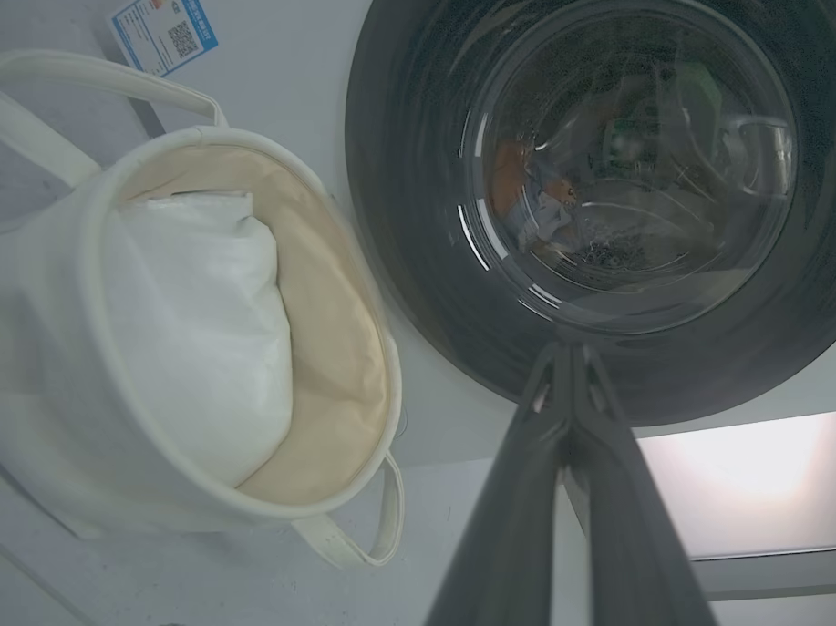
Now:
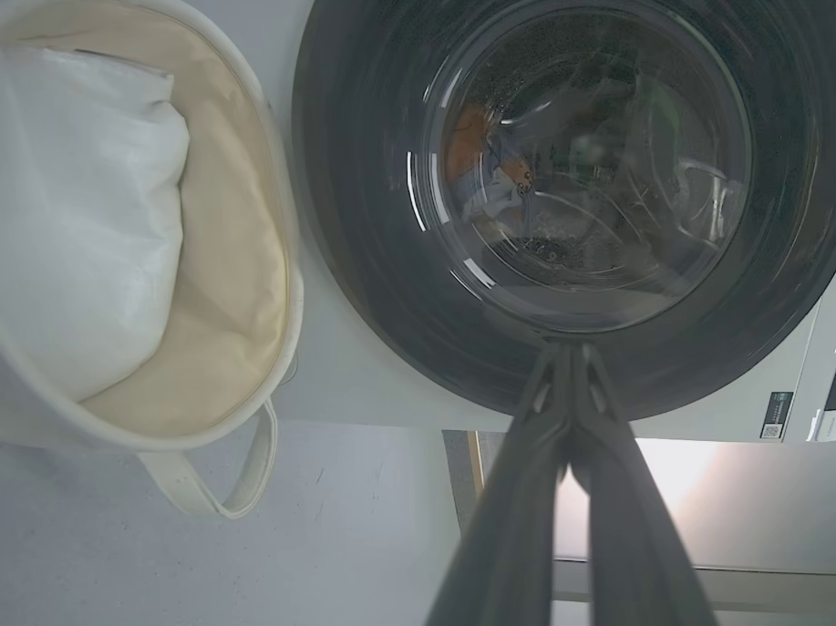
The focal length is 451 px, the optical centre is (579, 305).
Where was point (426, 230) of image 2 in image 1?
[489, 269]
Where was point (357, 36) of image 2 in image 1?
[389, 111]
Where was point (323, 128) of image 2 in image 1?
[380, 202]
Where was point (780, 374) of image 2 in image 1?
out of view
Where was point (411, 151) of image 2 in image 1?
[460, 204]
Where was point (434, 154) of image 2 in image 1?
[481, 199]
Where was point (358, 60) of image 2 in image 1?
[395, 132]
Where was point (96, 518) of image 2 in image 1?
[271, 587]
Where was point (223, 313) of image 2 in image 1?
[337, 386]
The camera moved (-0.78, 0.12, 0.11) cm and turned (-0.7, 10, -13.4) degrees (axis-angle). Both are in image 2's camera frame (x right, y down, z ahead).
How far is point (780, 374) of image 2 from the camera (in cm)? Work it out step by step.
In image 1: out of view, so can't triangulate
Depth by eye ~ 49.1 cm
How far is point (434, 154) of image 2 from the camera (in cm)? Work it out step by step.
In image 1: (481, 199)
Lens distortion: small
Corrected for the turn = (481, 199) rotated by (0.7, -10, 13.4) degrees = (425, 157)
Disparity in x = 425 - 434 = -9 px, too small to triangulate
Depth by eye ~ 41.6 cm
